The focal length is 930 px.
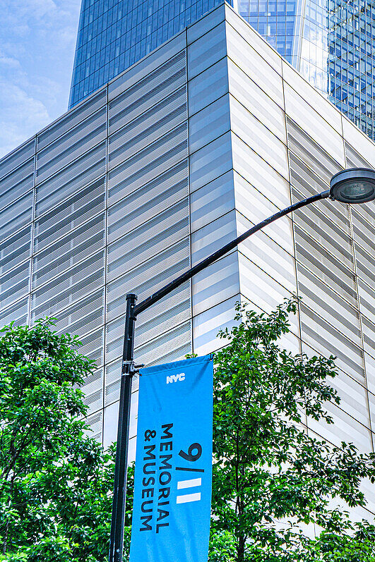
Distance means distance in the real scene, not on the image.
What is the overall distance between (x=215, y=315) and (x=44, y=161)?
16700 millimetres

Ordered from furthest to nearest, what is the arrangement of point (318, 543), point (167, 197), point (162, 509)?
1. point (167, 197)
2. point (318, 543)
3. point (162, 509)

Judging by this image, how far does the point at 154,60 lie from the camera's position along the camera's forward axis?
41.1 m

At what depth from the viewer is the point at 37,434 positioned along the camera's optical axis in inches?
707

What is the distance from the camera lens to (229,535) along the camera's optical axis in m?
16.1

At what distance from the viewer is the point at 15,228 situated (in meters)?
44.6

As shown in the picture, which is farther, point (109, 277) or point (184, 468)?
point (109, 277)

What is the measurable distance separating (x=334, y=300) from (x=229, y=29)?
37.9ft

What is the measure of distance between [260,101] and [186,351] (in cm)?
1109

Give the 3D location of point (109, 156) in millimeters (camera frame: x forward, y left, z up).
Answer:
(40585, 3350, 5360)

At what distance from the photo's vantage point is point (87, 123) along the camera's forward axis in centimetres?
4317

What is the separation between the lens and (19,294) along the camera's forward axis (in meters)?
42.4

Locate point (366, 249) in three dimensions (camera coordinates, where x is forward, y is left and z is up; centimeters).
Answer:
(4120, -796, 141)

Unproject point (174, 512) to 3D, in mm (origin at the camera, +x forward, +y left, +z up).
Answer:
(10169, 149, -2558)

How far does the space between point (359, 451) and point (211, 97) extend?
48.0 ft

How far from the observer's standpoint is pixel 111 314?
36.7m

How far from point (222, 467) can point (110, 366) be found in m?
17.5

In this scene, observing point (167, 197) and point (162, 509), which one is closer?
point (162, 509)

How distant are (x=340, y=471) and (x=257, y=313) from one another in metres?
12.8

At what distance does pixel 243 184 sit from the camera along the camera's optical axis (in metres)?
33.8

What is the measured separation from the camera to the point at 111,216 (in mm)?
38778

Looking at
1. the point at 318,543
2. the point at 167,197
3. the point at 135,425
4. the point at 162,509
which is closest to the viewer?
the point at 162,509
